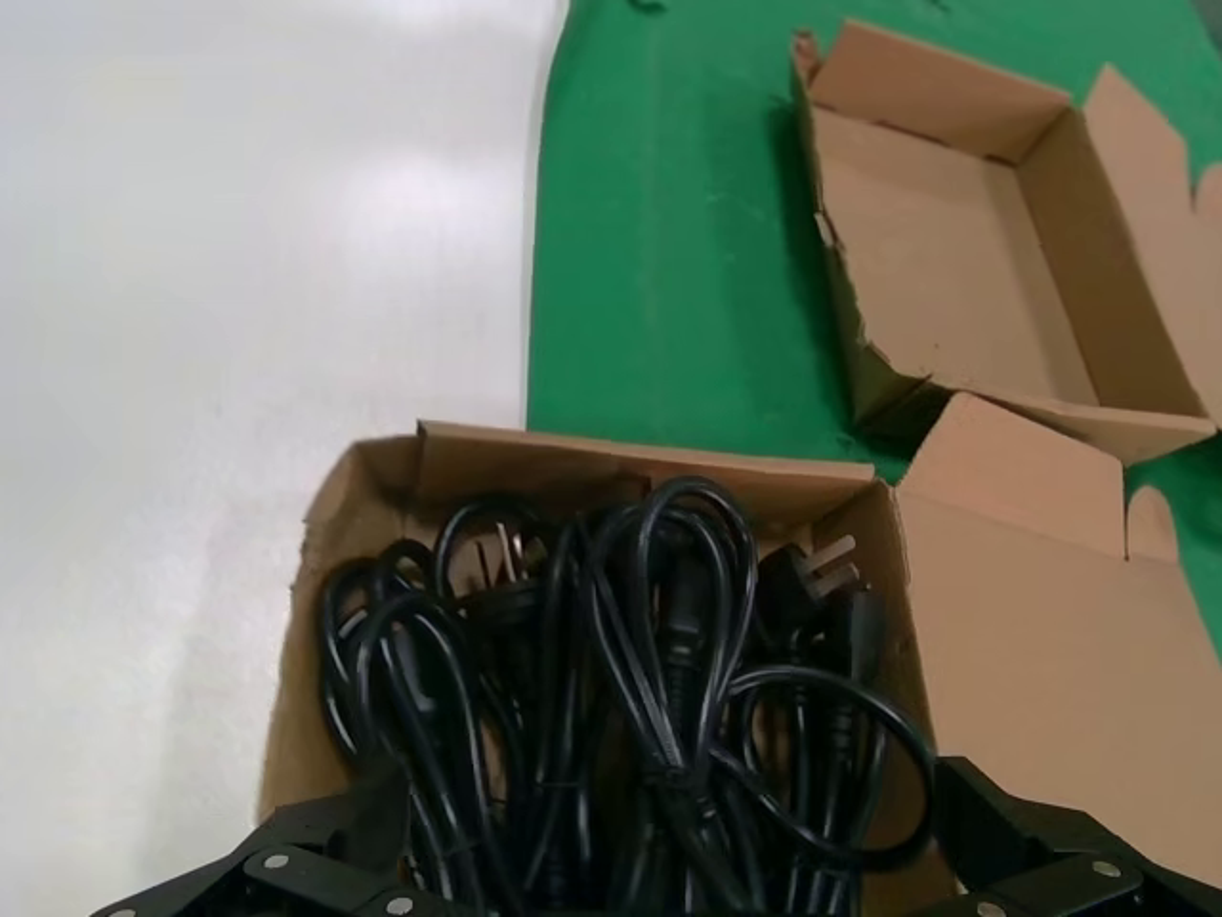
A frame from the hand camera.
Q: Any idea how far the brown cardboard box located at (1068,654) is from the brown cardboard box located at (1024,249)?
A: 0.289 metres.
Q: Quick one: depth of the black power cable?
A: 0.211 metres.
